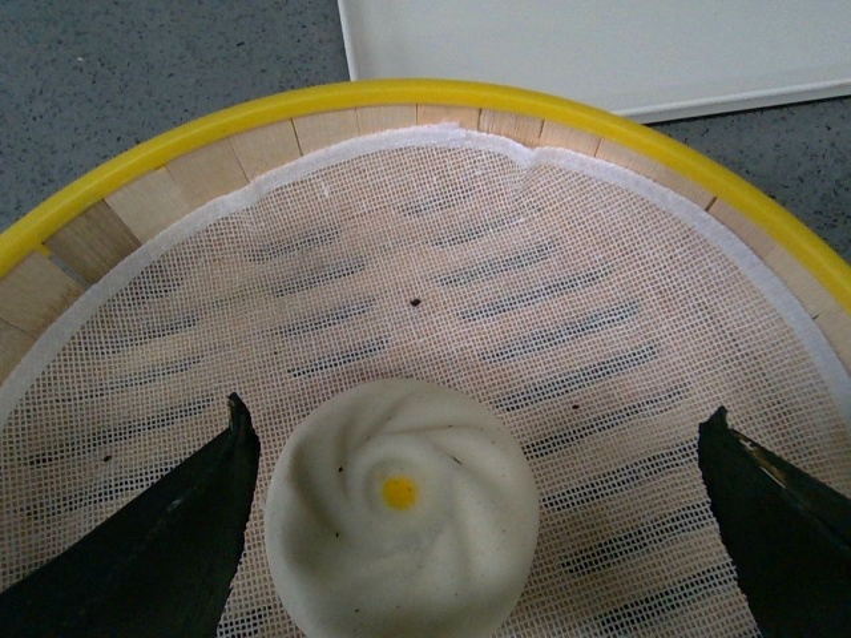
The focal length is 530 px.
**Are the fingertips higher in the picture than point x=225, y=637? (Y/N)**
Y

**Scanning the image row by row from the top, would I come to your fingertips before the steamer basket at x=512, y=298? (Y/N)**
N

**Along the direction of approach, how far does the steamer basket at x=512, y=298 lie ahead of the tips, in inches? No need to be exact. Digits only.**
2

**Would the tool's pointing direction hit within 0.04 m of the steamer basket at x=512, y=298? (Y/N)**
Y

